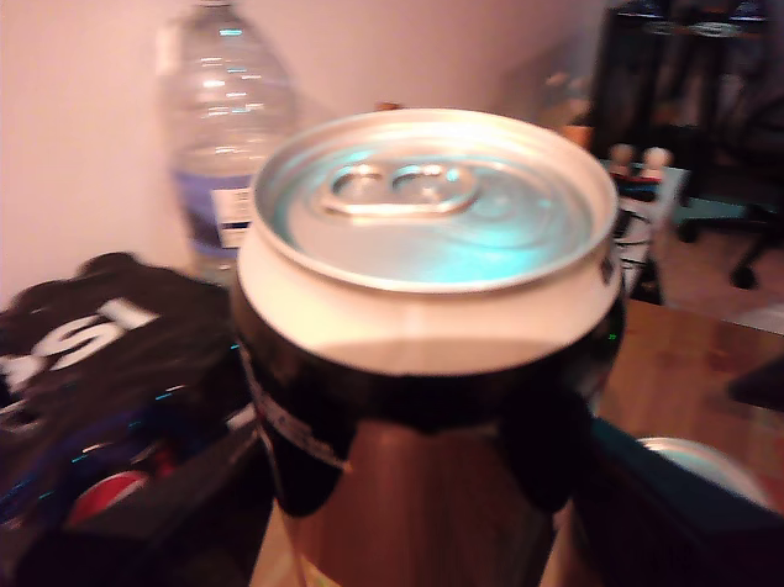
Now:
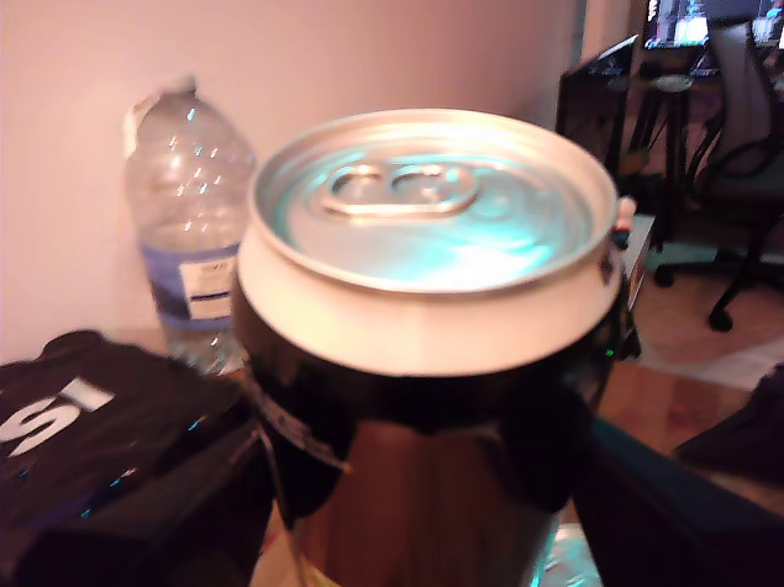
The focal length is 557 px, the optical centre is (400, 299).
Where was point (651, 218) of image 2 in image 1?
[680, 173]
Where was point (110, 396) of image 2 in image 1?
[151, 315]
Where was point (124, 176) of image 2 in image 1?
[156, 96]
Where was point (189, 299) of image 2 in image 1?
[220, 226]
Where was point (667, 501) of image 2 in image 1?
on the gripper
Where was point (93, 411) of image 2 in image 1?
[134, 329]
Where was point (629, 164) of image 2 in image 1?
[661, 114]
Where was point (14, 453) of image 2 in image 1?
[57, 366]
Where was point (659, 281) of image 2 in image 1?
[684, 237]
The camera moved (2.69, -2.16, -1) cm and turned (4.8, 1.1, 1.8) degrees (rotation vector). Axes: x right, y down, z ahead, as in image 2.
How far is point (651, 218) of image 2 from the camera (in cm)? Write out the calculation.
Match in image 1: (680, 173)
Lens distortion: small
Corrected for the turn = (680, 173) rotated by (-4.8, -1.1, -1.8) degrees = (659, 214)
Disparity in x = 659 − 651 = 8 px, too small to triangulate
Depth by eye ≈ 201.7 cm
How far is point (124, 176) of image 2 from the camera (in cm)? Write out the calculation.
Match in image 1: (156, 96)
Lens distortion: small
Corrected for the turn = (156, 96) rotated by (-4.8, -1.1, -1.8) degrees = (144, 154)
Disparity in y = 154 − 176 = -22 px
Pixels from centre = 154 − 299 = -145 px
Depth = (focal length × move down − pixels from centre × move ahead) ÷ disparity = (557 × (-2.16) − (-145) × (-1)) ÷ (-22) = (-1203.12 − 145) ÷ (-22) = -1348.12 ÷ (-22) = 61.3 cm
